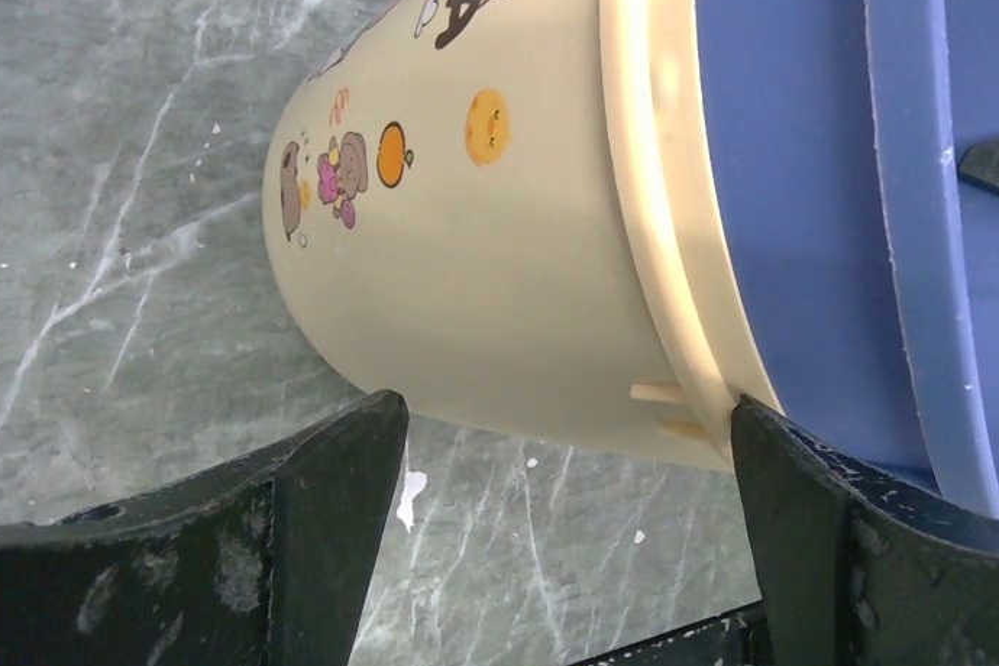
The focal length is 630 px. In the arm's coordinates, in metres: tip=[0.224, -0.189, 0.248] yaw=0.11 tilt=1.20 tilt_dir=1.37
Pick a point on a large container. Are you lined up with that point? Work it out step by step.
Large container: at (578, 209)
Spot straight below the gripper: (306, 435)
Offset right in the picture ≈ -0.007 m, ignoring height (the point only appears right of the landing spot because of the viewpoint)
Offset up in the picture ≈ 0.043 m
Picture right, in the arm's axes = (cos(yaw), sin(yaw)) = (cos(0.11), sin(0.11)) = (0.994, 0.110)
Picture up, in the arm's axes = (-sin(yaw), cos(yaw)) = (-0.110, 0.994)
Move = offset right · picture right + offset up · picture up = -0.007 · (0.994, 0.110) + 0.043 · (-0.110, 0.994) = (-0.012, 0.042) m
Goal = tip + move = (0.224, -0.189) + (-0.012, 0.042) = (0.212, -0.147) m
Length of the move = √((-0.012)² + 0.042²) = 0.044 m
Lined up (within 0.02 m)? 0.044 ≥ 0.02, so no
